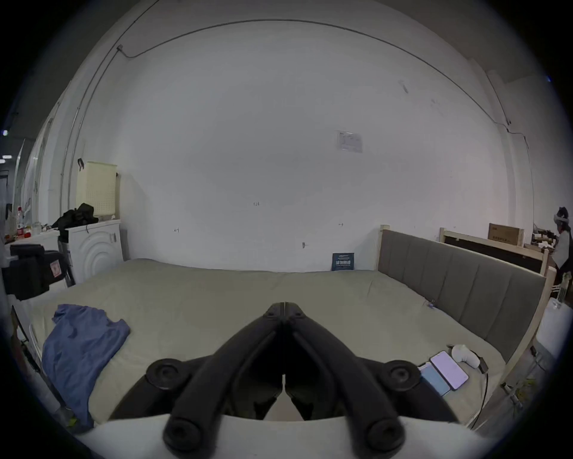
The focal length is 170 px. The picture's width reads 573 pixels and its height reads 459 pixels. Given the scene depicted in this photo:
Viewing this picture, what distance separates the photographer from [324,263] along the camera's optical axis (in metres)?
1.214

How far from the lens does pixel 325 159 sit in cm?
112.8

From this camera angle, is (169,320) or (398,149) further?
(398,149)

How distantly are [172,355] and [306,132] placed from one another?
1.404 m

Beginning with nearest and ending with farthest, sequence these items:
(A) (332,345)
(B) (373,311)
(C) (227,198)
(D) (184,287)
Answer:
1. (A) (332,345)
2. (B) (373,311)
3. (D) (184,287)
4. (C) (227,198)

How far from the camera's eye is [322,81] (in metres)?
1.033

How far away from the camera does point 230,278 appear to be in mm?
966

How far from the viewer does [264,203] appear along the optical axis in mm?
1145

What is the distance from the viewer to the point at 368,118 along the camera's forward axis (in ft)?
3.577

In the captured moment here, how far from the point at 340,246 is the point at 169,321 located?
3.705ft

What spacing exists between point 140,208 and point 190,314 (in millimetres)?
1147

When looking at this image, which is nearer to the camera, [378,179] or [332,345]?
[332,345]

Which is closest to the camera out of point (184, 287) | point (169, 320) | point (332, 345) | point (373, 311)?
point (332, 345)

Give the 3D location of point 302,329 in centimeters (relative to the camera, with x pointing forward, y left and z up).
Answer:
(7.6, -0.8, -5.0)

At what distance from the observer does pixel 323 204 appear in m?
1.166

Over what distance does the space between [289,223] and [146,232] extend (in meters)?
1.205

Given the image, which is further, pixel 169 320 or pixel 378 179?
pixel 378 179

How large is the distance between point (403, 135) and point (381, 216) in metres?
0.787

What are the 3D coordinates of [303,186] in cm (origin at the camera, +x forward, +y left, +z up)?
(114.5, -11.6, 29.9)

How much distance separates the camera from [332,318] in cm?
61.0

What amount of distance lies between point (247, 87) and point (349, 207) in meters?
1.243

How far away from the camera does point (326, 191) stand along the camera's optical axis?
1.156 metres

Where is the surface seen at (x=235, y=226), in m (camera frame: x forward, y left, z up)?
(1.150, 0.359, 0.021)
